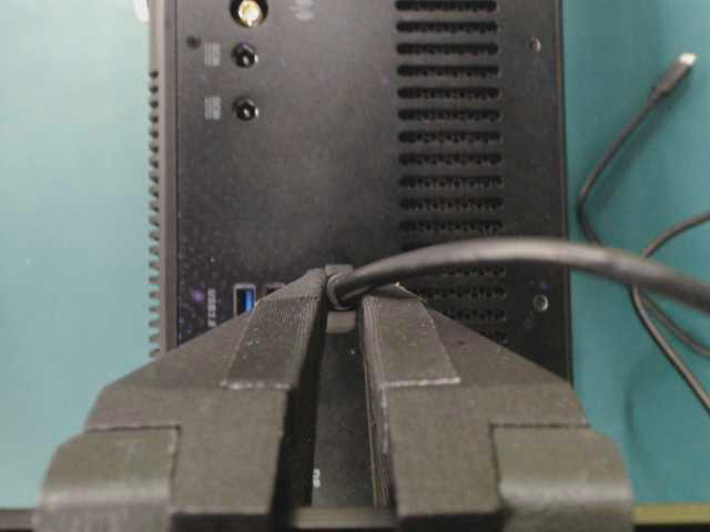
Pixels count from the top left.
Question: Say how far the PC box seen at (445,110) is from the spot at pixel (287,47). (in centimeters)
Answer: I'd say 5 centimeters.

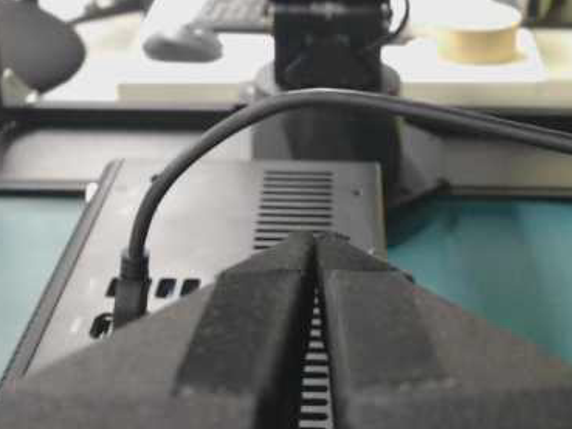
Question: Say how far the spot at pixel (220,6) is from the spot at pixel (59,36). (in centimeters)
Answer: I'd say 59 centimeters.

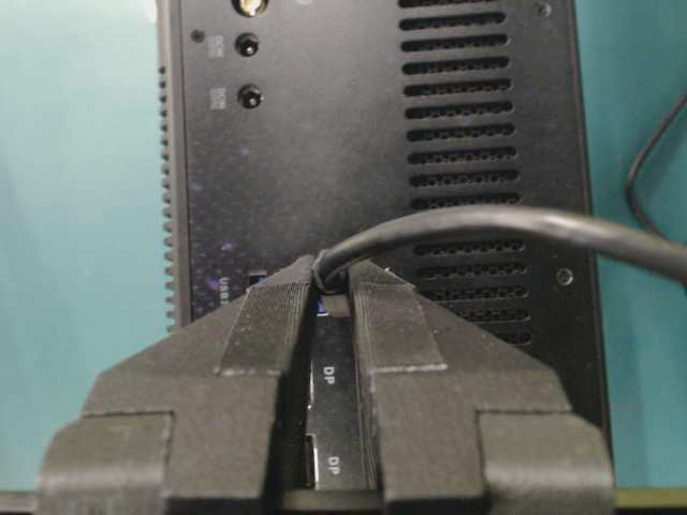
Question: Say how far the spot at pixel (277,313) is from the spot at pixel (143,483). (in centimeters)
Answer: I'd say 5 centimeters.

